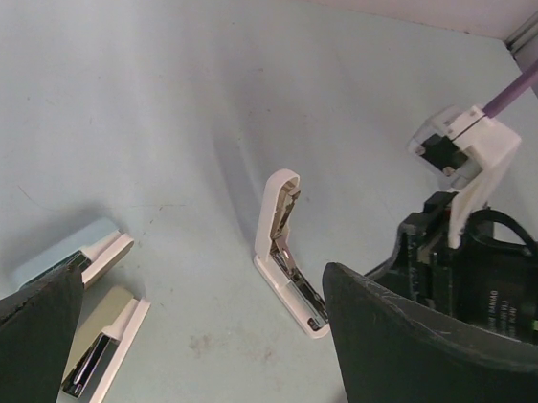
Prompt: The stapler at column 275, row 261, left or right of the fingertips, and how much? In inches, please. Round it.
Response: Right: 3in.

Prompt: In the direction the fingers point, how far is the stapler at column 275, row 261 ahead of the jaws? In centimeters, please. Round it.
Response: 15cm.

